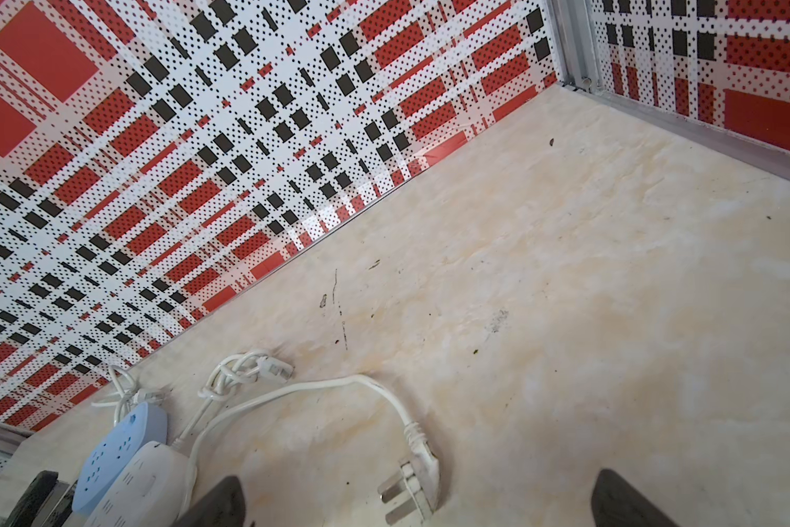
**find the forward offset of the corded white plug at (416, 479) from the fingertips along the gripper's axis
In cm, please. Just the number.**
7.2

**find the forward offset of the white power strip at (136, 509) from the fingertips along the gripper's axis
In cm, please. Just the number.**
13.8

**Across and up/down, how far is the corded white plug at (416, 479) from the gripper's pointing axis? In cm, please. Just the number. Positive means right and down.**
[0.3, 8.9]

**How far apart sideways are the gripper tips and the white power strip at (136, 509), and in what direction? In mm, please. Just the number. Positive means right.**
-242

